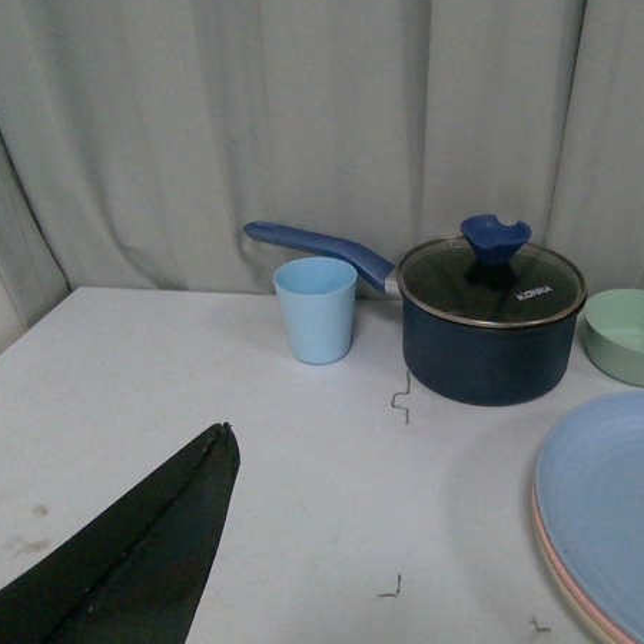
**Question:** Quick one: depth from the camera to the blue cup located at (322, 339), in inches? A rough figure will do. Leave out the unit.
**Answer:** 21

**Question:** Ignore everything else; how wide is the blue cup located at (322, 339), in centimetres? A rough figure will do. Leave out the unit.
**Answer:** 6

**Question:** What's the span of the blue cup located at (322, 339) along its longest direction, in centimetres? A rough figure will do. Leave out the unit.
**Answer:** 10

